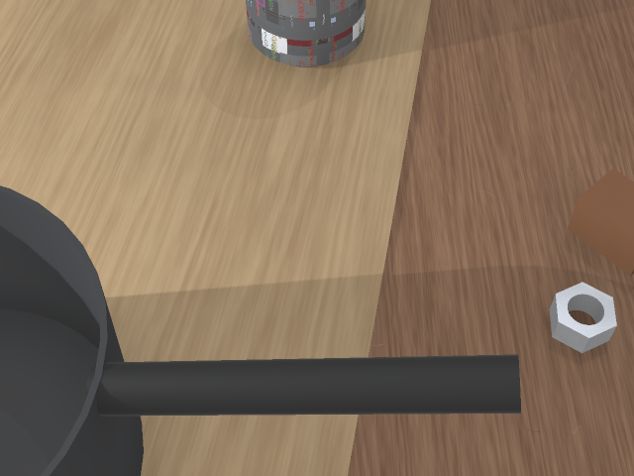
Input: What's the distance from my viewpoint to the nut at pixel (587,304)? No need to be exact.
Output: approximately 0.51 m
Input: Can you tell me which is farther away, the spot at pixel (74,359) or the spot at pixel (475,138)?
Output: the spot at pixel (475,138)
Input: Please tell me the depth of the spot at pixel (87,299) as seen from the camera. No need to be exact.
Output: approximately 0.45 m
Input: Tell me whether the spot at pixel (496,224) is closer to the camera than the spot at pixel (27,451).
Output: no
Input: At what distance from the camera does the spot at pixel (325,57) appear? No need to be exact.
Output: approximately 0.63 m
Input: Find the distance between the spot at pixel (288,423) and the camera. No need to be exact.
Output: approximately 0.48 m
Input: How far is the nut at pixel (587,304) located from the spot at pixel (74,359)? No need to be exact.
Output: approximately 0.29 m
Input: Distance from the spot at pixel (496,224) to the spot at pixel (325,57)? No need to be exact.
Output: approximately 0.17 m
